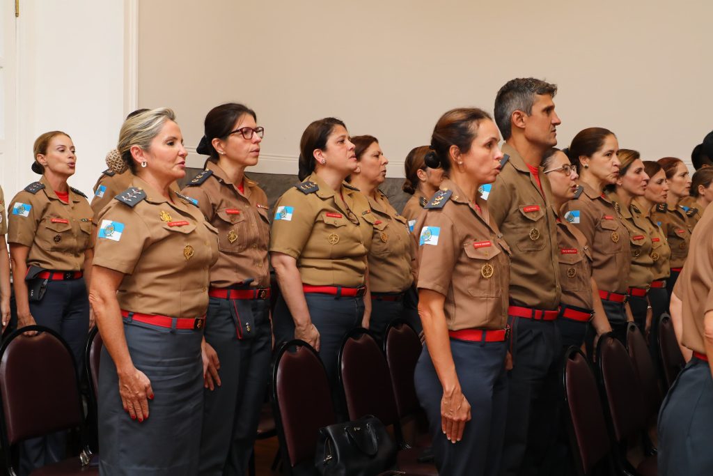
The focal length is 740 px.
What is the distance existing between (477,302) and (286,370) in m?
0.65

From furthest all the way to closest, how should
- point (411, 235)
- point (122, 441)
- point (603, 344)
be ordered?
1. point (411, 235)
2. point (603, 344)
3. point (122, 441)

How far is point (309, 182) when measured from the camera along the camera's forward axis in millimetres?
3240

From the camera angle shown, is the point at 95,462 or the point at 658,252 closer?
the point at 95,462

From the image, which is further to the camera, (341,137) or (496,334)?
(341,137)

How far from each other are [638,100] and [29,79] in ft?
16.6

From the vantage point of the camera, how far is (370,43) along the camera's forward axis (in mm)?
6027

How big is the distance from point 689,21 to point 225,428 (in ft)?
19.2

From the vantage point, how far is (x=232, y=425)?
2.80 m

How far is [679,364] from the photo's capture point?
342cm

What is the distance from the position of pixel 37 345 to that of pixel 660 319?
8.61ft

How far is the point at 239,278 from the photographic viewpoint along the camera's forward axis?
9.17ft

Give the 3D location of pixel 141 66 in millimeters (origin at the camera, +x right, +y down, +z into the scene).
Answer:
(-1239, -988, 4273)

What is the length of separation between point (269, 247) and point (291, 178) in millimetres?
2241

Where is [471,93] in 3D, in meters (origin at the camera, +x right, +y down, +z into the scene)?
(1.02, -1.29, 6.60)

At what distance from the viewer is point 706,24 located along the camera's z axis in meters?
6.64

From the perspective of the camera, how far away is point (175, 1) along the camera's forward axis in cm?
445

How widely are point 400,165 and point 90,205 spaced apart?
285cm

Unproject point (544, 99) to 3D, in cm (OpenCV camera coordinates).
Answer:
(69, -51, 274)

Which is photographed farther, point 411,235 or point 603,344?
point 411,235

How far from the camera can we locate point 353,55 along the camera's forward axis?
5895 mm

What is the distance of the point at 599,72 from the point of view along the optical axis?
6680 mm

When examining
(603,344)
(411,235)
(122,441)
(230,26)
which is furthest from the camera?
(230,26)
